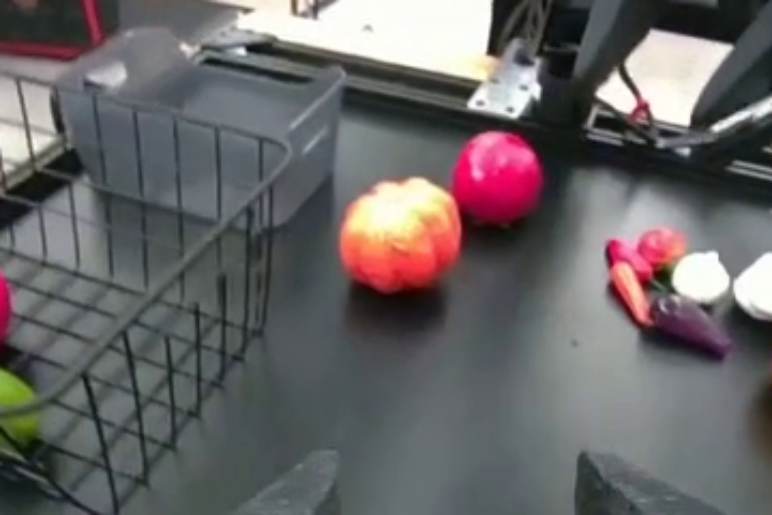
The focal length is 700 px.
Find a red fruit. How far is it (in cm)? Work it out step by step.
Position in the image: (498, 177)
Edges: (497, 131), (497, 226)
Span in the image = 226 − 131 = 95 px
Real span ≈ 7.2 cm
Depth = focal length × real span ÷ span in the image = 700 × 7.2 ÷ 95 = 53.1 cm
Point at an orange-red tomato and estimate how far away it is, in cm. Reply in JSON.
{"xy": [402, 237], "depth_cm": 45.3}
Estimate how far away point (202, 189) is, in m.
0.525
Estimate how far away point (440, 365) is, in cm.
44.4
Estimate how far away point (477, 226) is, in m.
0.556
